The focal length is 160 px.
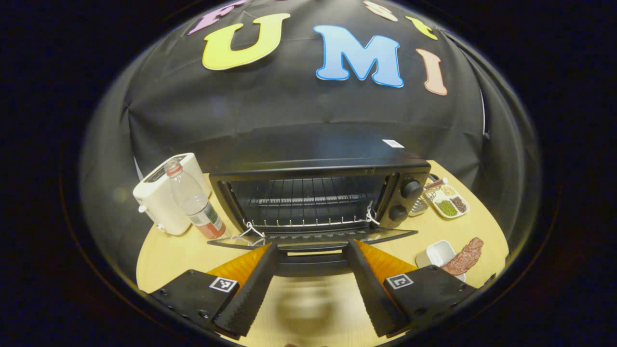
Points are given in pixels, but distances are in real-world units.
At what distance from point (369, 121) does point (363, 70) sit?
0.726 feet

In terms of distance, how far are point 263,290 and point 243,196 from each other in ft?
0.67

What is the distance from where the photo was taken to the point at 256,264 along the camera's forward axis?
0.10 m

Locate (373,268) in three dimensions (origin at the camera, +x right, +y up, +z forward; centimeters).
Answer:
(4.7, -7.4, 8.4)

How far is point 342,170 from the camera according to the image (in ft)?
0.62

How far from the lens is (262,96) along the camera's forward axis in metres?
0.42

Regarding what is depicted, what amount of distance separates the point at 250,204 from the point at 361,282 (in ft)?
0.83

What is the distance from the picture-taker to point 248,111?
0.45m

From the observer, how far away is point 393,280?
6.0cm

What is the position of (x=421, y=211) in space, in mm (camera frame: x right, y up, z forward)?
(286, -97, 306)

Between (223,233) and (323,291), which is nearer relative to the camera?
(323,291)

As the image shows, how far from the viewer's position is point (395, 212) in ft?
0.77

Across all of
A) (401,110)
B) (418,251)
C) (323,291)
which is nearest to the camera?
(323,291)

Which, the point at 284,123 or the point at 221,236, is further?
the point at 284,123

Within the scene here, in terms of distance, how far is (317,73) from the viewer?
1.282ft

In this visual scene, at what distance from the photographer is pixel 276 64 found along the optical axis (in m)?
0.36

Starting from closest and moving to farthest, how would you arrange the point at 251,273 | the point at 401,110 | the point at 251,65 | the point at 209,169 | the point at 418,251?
the point at 251,273 < the point at 418,251 < the point at 251,65 < the point at 401,110 < the point at 209,169

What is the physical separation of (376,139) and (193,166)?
489 millimetres

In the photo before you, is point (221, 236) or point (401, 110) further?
point (401, 110)

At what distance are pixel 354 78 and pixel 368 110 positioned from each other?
14.3cm

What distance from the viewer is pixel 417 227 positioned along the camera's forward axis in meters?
0.28

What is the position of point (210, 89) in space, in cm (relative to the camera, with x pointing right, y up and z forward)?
(-34.0, 34.9, 37.2)

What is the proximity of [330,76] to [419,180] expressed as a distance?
442mm
